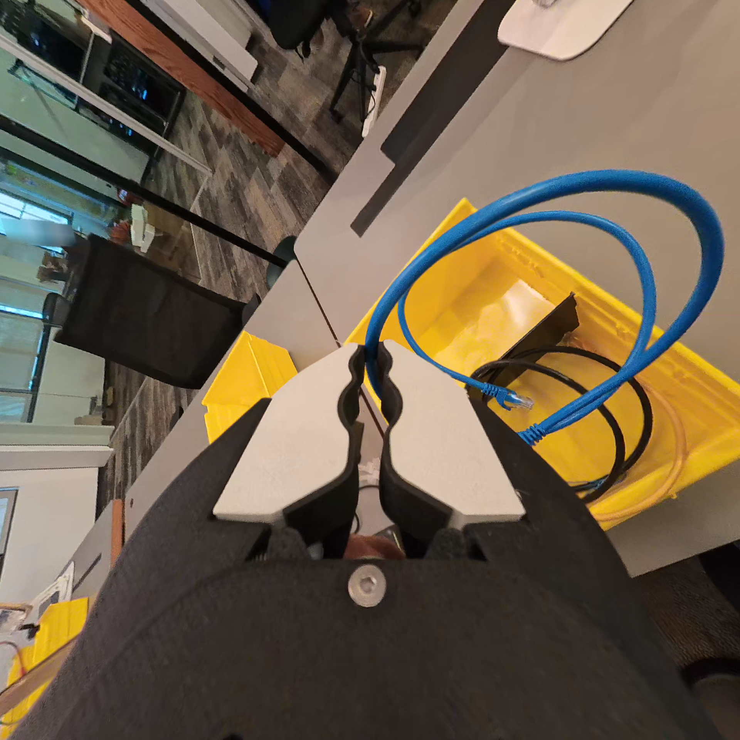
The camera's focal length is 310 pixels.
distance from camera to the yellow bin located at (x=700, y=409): 227 millimetres.
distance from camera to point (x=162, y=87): 4832 millimetres.
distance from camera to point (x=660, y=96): 311 millimetres.
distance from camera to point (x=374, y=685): 40 millimetres.
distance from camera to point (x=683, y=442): 221 millimetres.
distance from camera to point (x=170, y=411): 3049 millimetres.
